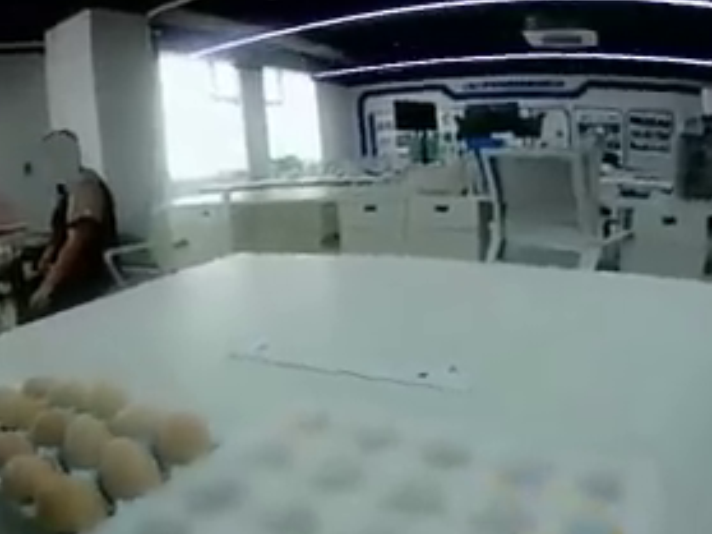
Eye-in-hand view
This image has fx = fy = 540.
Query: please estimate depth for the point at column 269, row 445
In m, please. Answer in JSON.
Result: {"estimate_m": 0.35}
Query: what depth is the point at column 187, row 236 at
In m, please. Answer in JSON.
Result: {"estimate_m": 3.57}
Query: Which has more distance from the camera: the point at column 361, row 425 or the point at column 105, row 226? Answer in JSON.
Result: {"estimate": "point at column 105, row 226"}
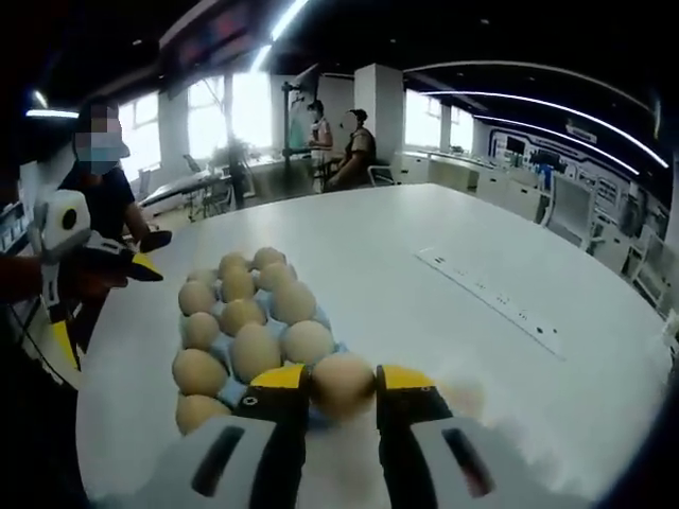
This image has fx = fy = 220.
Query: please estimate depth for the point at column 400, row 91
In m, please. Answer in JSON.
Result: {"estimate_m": 3.33}
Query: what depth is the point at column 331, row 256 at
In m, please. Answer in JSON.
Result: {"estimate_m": 0.37}
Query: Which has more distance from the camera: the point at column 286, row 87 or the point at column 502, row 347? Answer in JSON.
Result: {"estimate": "point at column 286, row 87"}
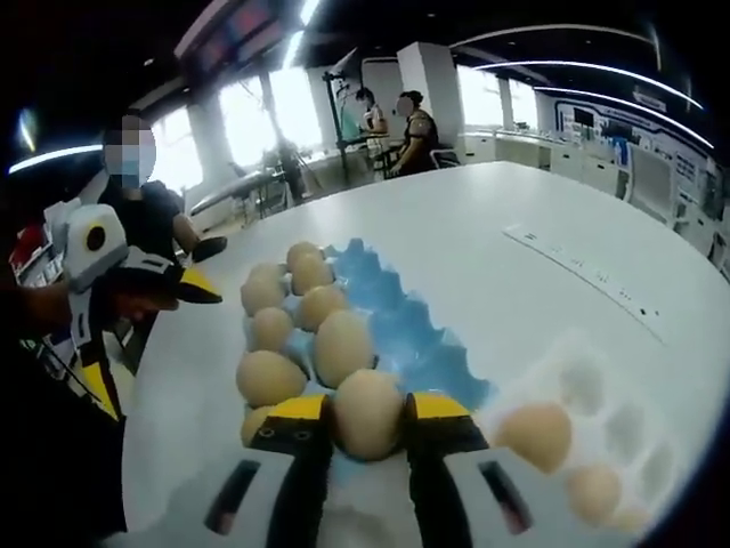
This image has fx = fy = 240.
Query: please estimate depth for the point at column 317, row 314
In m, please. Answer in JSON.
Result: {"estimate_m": 0.17}
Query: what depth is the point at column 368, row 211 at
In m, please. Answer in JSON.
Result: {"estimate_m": 0.47}
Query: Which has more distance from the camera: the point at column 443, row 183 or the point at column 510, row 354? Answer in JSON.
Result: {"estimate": "point at column 443, row 183"}
